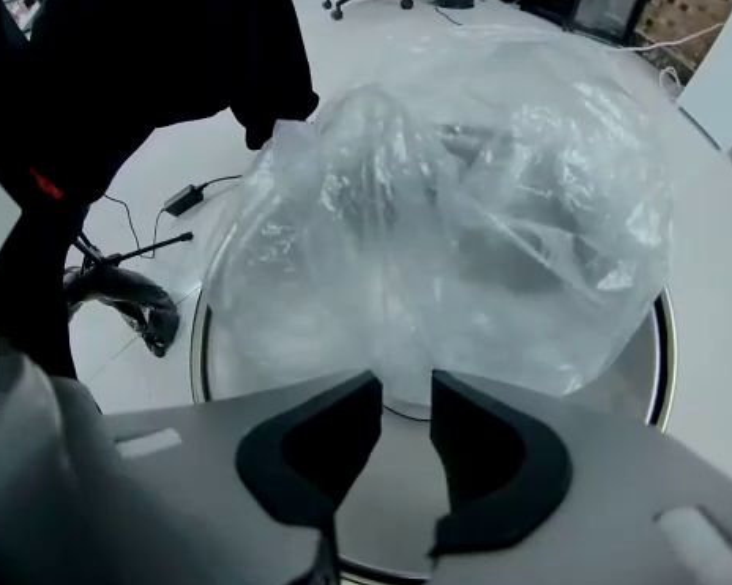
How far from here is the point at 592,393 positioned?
27.6 centimetres

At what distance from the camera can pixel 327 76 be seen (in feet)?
2.02

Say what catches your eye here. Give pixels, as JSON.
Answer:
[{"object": "bag", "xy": [440, 224]}]

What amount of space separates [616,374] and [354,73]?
1040 mm

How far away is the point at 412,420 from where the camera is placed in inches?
13.74

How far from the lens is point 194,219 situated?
1.890ft

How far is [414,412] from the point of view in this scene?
0.35 metres

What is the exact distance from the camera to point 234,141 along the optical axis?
62.6 cm

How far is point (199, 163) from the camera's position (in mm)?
642

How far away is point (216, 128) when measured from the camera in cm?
67.2

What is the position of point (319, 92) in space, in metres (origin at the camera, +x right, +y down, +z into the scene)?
(-0.173, -0.615, 0.598)

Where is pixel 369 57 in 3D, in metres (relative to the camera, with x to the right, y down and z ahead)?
(-0.023, -0.818, 0.605)
